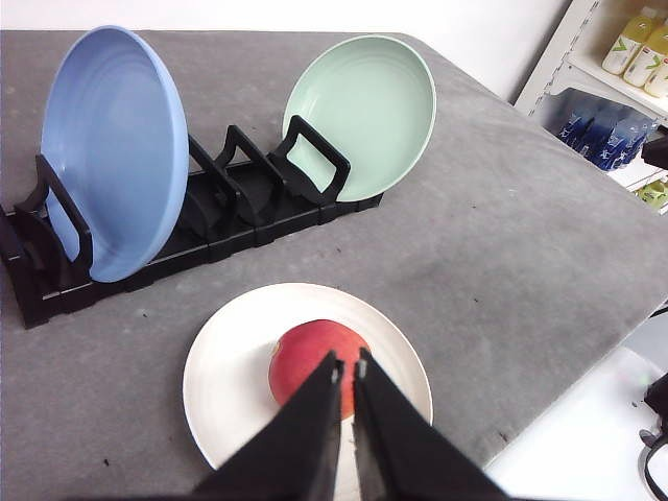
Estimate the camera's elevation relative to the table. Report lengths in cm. 36.2 cm
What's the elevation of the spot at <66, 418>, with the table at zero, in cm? 0.0 cm
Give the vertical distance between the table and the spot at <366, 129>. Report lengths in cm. 8.4 cm
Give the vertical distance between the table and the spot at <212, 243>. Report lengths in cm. 2.2 cm
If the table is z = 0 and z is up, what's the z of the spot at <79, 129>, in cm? 7.8 cm
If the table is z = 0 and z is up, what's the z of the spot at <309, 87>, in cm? 9.0 cm
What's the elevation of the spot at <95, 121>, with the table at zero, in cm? 9.2 cm
